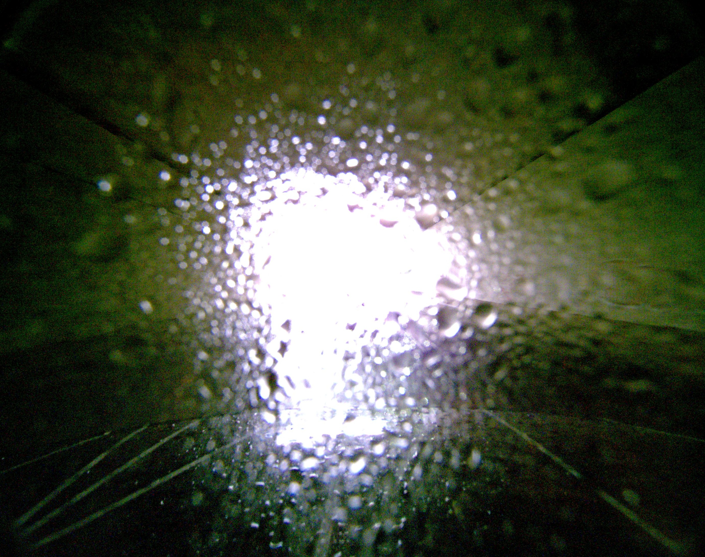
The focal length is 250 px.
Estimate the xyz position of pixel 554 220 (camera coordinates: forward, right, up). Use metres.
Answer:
(9.17, 7.45, 2.24)

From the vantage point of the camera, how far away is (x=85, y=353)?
17.5 ft

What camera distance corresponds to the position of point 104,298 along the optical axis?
647 centimetres

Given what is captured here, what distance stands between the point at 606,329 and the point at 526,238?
511 cm

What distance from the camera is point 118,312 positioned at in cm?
687

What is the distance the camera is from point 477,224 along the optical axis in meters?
15.1

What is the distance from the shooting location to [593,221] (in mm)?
7694

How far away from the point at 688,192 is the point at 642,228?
1.10 m

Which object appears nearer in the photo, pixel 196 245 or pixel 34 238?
pixel 34 238

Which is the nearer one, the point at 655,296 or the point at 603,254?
the point at 655,296

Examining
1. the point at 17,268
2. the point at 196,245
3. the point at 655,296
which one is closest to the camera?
the point at 17,268

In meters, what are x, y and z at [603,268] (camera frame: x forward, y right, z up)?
(7.39, 7.46, 0.37)

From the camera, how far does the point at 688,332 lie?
553 centimetres

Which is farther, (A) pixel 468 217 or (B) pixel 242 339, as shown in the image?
(A) pixel 468 217

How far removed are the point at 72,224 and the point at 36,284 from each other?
1.52 m

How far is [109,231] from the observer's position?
6612 mm

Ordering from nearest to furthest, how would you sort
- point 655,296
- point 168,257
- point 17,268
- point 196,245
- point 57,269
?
1. point 17,268
2. point 57,269
3. point 655,296
4. point 168,257
5. point 196,245

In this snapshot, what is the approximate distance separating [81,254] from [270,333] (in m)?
4.82

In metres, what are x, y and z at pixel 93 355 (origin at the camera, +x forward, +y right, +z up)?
(5.22, -5.49, -1.56)

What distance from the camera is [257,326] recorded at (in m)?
8.43

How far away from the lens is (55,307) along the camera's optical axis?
5.41 meters

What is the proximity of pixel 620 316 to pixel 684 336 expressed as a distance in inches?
55.1

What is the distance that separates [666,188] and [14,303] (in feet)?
46.6
